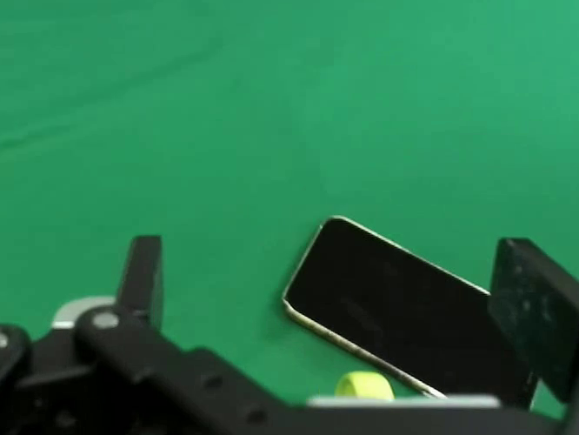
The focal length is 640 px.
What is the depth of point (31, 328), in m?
0.374
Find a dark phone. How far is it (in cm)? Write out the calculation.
Location: (372, 297)
Edge pixels: (301, 261), (536, 384)
Apparent size = sqrt((536 - 301)^2 + (384 - 261)^2) = 265 px
Real size ≈ 14.7 cm
Distance = focal length * real size / apparent size = 640 * 14.7 / 265 = 35.5 cm
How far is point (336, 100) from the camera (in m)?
0.461
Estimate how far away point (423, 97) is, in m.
0.464
